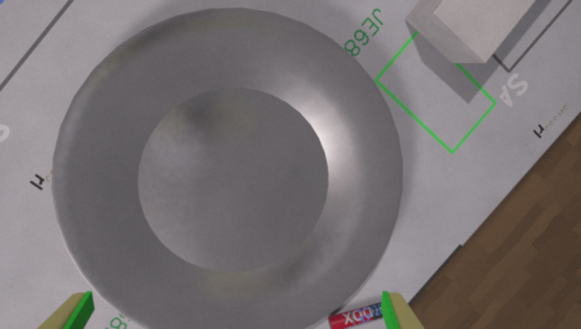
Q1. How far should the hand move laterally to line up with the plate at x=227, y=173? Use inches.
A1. Maybe 1.0 in left.

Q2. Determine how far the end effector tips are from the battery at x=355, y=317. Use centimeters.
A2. Something like 24.6 cm.

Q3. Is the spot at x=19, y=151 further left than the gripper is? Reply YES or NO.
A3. YES

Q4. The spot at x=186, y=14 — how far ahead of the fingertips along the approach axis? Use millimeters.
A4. About 190 mm along the axis.

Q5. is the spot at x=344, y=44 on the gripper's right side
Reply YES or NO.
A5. YES

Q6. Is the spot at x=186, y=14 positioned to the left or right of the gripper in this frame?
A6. The spot at x=186, y=14? left.

